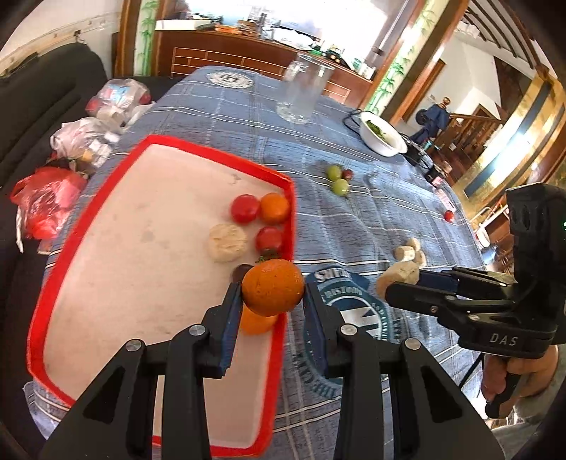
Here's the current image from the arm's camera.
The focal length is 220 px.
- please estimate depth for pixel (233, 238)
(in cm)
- approximately 19.5 centimeters
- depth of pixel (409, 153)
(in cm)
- approximately 54.4 centimeters
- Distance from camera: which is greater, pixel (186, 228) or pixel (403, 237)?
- pixel (403, 237)
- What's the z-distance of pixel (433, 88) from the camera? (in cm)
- approximately 319.4 centimeters
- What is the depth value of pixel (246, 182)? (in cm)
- approximately 27.7 centimeters
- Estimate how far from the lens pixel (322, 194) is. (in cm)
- approximately 29.8 centimeters
